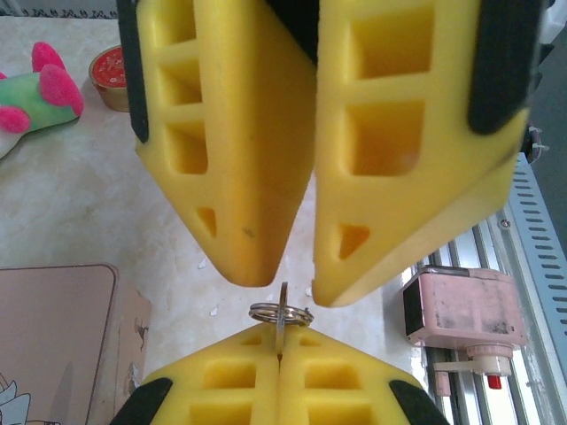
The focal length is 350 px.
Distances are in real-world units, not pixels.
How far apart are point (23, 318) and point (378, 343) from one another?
0.938 ft

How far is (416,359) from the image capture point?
1.010 feet

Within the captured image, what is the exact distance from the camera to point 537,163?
0.42 metres

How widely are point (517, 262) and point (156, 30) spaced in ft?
1.31

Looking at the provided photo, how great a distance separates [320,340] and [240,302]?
26.8 cm

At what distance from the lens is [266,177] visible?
73mm

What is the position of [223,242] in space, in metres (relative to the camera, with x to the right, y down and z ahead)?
(-0.010, 0.005, 0.066)

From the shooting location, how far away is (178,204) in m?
0.07

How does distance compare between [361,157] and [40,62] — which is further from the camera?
[40,62]

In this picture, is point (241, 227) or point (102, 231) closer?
point (241, 227)

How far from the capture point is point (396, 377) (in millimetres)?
65

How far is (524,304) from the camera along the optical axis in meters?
0.33

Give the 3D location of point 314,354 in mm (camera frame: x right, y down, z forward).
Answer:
(8, 29, 73)

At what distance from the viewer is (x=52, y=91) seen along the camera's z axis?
0.40 meters

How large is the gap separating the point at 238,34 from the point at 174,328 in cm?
31.2

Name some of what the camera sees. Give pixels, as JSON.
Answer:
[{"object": "key", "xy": [283, 299]}]

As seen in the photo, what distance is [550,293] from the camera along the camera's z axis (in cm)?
33.4

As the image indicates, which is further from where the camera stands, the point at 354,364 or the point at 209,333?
the point at 209,333
